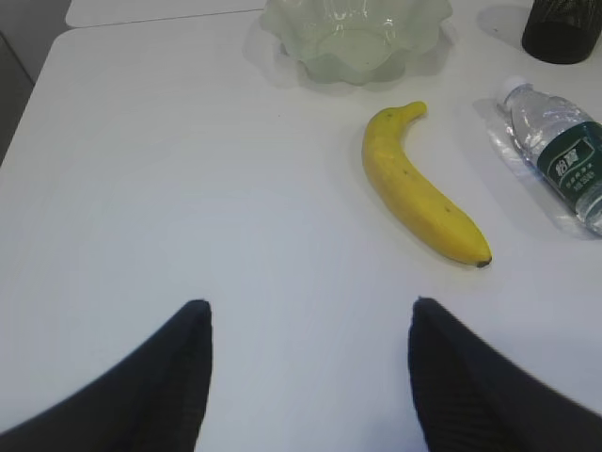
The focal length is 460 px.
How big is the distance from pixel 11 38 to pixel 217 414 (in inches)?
35.85

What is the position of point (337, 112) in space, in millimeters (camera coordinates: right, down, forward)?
(39, -107, 503)

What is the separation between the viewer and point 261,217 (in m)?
0.420

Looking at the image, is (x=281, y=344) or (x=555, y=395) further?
(x=281, y=344)

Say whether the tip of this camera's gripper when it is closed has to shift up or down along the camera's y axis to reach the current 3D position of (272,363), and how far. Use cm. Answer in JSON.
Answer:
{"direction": "down", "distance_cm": 8.0}

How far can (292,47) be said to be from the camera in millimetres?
546

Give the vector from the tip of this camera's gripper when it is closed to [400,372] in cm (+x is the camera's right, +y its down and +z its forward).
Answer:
(6.8, 8.3, 21.0)

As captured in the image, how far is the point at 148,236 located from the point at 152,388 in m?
0.354

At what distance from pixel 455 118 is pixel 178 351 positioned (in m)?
0.454

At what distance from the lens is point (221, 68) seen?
1.850ft

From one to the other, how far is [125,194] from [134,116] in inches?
4.52

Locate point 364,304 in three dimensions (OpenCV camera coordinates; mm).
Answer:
(50, 73, 363)

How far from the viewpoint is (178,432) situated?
94 mm

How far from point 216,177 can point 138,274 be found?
0.119 metres

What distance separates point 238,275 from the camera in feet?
1.263

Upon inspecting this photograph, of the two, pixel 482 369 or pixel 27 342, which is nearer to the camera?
pixel 482 369

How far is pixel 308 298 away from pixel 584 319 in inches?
8.09

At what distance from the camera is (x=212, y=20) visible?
631 mm

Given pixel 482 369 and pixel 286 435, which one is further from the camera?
pixel 286 435

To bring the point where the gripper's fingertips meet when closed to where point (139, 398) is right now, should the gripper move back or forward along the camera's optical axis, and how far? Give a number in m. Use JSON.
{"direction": "back", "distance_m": 0.046}

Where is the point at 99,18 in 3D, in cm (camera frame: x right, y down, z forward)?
(-28.2, -26.9, 65.2)

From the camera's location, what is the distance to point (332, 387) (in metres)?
0.326

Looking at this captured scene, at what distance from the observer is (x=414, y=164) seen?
0.450 meters

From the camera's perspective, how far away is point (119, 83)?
555 mm

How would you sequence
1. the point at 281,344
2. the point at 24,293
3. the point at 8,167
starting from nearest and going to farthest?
the point at 281,344, the point at 24,293, the point at 8,167

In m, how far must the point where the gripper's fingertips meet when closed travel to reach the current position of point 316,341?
0.236

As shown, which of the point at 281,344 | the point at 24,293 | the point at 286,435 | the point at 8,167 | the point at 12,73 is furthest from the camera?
the point at 12,73
